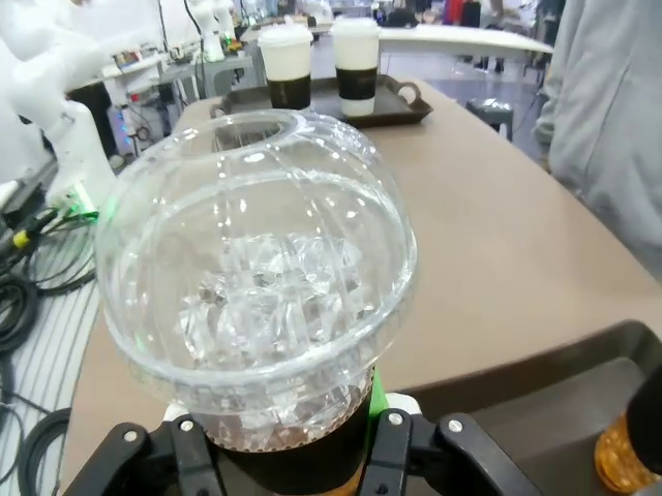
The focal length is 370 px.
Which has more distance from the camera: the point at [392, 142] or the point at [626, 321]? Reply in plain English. My answer is the point at [392, 142].
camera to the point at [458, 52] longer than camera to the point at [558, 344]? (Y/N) Y
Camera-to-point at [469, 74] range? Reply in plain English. Approximately 173.7 inches.
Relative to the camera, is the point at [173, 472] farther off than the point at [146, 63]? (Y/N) N
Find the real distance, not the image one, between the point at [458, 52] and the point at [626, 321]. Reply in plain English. Around 77.1 inches.
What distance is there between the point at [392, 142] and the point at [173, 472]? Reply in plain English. Estimated: 22.1 inches.
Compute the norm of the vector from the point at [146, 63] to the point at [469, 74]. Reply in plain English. Close to 161.5 inches.
